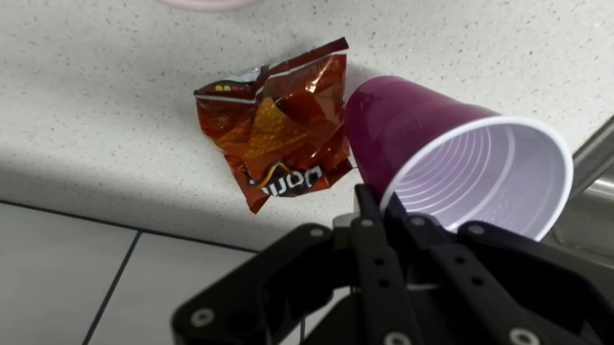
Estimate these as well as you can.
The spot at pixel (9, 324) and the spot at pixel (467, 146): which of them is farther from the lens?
The spot at pixel (9, 324) is more distant.

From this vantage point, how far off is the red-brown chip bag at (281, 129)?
It's roughly 24.7 centimeters from the lens.

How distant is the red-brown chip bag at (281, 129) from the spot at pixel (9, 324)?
Just about 29.5 centimeters.

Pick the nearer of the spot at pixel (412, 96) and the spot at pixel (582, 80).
The nearer one is the spot at pixel (412, 96).

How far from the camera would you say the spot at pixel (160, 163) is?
About 34.8 centimeters from the camera.

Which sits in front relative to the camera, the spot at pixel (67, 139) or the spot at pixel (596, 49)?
The spot at pixel (596, 49) is the nearer one.

